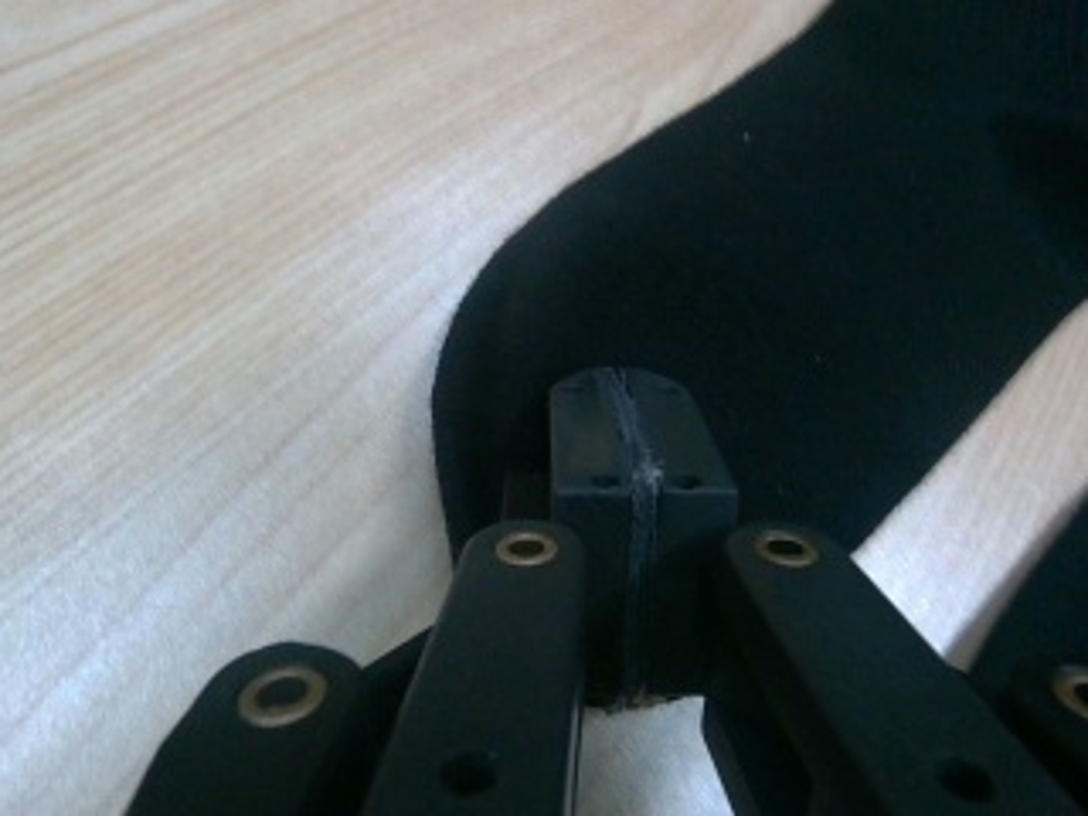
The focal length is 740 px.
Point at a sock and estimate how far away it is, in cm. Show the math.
Position in the image: (827, 253)
Edges: (694, 114), (933, 461)
Size in the image = √((933 - 694)² + (461 - 114)²) = 421 px
Actual size ≈ 8.1 cm
Depth = focal length × actual size / size in the image = 740 × 8.1 / 421 = 14.2 cm
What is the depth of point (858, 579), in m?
0.068
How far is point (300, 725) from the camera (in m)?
0.055
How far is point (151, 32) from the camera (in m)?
0.143
